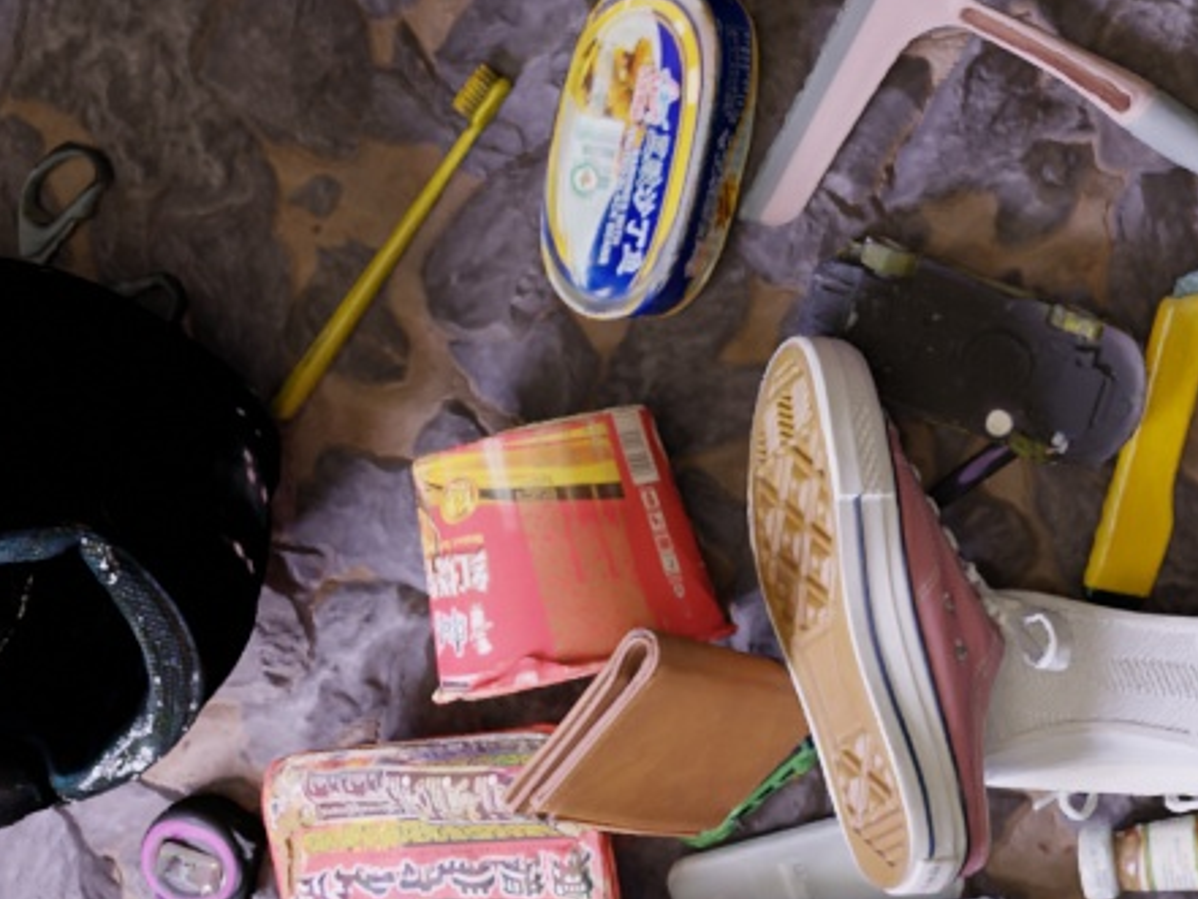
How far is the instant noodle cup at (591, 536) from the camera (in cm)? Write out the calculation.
Edge pixels: (434, 697), (730, 622)
Real span across the line of sight ≈ 13.5 cm
Span in the image = √((730 − 434)² + (697 − 622)²) = 305 px
Focal length ≈ 2490 px
Depth = focal length × real span ÷ span in the image = 2490 × 13.5 ÷ 305 = 110.2 cm
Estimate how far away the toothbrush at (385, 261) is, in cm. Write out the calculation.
Edge pixels: (499, 68), (275, 415)
Real span across the line of sight ≈ 18.7 cm
Span in the image = √((499 − 275)² + (415 − 68)²) = 413 px
Depth = focal length × real span ÷ span in the image = 2490 × 18.7 ÷ 413 = 112.7 cm
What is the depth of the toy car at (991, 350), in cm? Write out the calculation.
Edge pixels: (806, 297), (1141, 414)
Real span across the line of sight ≈ 15.3 cm
Span in the image = √((1141 − 806)² + (414 − 297)²) = 355 px
Depth = focal length × real span ÷ span in the image = 2490 × 15.3 ÷ 355 = 107.3 cm
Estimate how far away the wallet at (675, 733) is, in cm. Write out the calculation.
Edge pixels: (543, 743), (805, 741)
Real span across the line of sight ≈ 11.3 cm
Span in the image = √((805 − 543)² + (743 − 741)²) = 262 px
Depth = focal length × real span ÷ span in the image = 2490 × 11.3 ÷ 262 = 107.4 cm
